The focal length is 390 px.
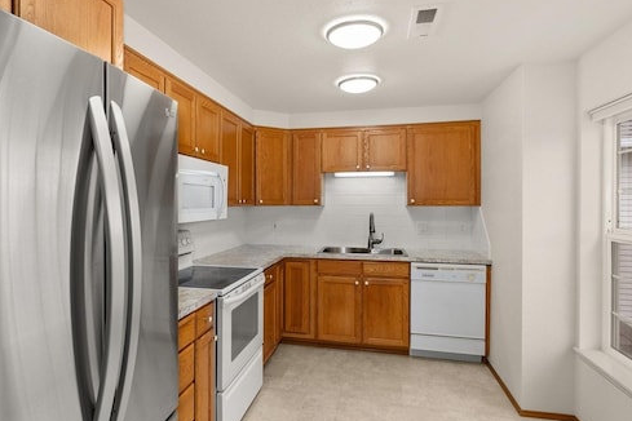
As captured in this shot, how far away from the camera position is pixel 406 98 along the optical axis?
390cm

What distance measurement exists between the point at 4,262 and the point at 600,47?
126 inches

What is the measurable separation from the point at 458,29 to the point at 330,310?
273cm

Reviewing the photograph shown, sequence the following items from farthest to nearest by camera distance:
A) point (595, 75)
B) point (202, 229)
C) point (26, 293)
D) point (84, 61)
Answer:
point (202, 229) → point (595, 75) → point (84, 61) → point (26, 293)

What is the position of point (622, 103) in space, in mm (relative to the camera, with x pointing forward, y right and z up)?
(2388, 1749, 615)

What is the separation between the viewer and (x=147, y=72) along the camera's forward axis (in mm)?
2143

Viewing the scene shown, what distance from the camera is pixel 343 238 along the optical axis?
4.53 m

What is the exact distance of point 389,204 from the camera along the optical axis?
14.6 ft

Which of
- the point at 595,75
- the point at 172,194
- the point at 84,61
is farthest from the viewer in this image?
the point at 595,75

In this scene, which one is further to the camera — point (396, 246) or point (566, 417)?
point (396, 246)

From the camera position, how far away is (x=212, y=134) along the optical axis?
308 cm

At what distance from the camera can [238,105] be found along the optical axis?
3799 millimetres

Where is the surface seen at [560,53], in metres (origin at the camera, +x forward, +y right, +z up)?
(2.72, 1.61, 1.05)

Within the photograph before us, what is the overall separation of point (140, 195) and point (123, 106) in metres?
0.26

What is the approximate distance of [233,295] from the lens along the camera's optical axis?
2.37 metres

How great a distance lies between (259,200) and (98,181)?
329 cm

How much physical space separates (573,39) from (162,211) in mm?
2641

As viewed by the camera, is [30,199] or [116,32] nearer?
[30,199]

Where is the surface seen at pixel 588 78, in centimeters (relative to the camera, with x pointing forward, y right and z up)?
(268, 176, 86)

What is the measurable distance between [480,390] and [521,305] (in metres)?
0.82

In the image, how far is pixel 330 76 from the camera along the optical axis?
125 inches

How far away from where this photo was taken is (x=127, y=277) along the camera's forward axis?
101 cm

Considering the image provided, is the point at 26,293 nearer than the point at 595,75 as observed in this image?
Yes
